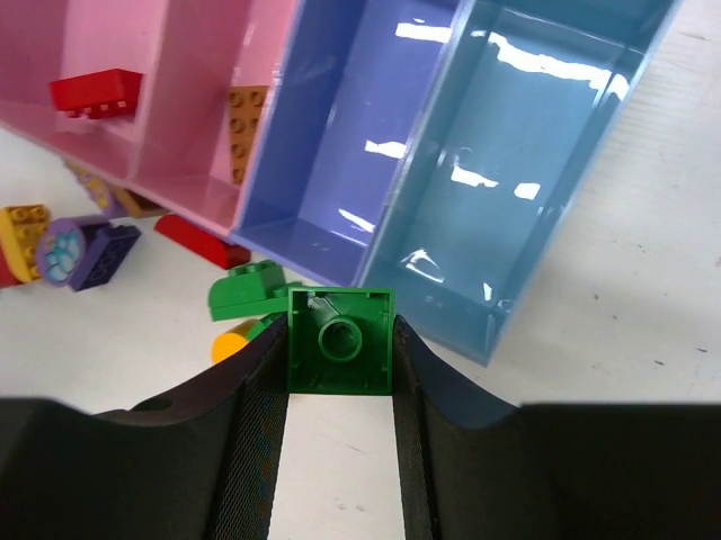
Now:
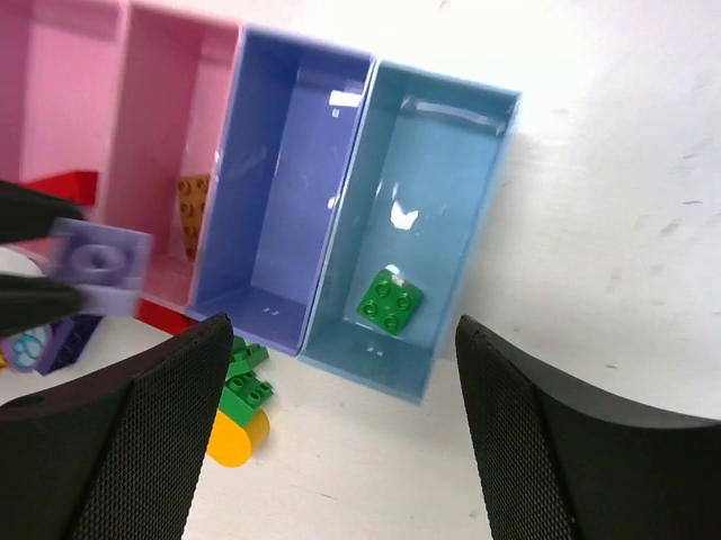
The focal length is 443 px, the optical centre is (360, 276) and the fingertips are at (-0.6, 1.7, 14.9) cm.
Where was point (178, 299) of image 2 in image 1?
[222, 221]
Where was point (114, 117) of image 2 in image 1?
[164, 11]
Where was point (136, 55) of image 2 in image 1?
out of view
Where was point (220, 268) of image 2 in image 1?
[268, 193]
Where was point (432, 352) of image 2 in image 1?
[499, 313]
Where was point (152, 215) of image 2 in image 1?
[198, 129]
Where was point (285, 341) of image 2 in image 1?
[335, 278]
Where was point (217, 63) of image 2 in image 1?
out of view
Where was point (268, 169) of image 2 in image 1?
[332, 86]
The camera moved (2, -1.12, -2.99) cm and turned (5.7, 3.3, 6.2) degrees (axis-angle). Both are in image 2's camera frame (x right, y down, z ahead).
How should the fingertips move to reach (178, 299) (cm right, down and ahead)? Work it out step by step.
In image 1: (222, 221)
Lens distortion: small
Corrected for the turn = (222, 221) rotated by (-5.7, -3.3, -6.2) degrees = (192, 281)
Shift in y = 281 − 299 = -18 px
Pixels from centre = 281 − 276 = 5 px
Depth = (focal length × move down − pixels from centre × move ahead) ÷ shift = (443 × (-1.12) − 5 × (-2.99)) ÷ (-18) = (-496.16 − (-14.95)) ÷ (-18) = -481.21 ÷ (-18) = 26.7 cm
Right of the camera = (x − centre x) × depth ÷ focal length = (178 − 360) × 26.7 ÷ 443 = -11.0 cm
Down from the camera = (y − centre y) × depth ÷ focal length = (299 − 276) × 26.7 ÷ 443 = 1.4 cm
From the fingertips = (right, down, depth) − fingertips = (-11.0, 1.4, 26.7) − (-0.6, 1.7, 14.9) = (-10.4, -0.3, 11.8) cm
Between the fingers? no
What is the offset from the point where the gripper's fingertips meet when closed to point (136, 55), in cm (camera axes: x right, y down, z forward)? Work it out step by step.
In image 1: out of view, so can't triangulate
Depth ≈ 26.4 cm
Right of the camera ≈ -13.6 cm
Down from the camera ≈ -13.4 cm
From the fingertips = (right, down, depth) − fingertips = (-13.6, -13.4, 26.4) − (-0.6, 1.7, 14.9) = (-13.0, -15.1, 11.5) cm
Between the fingers? no
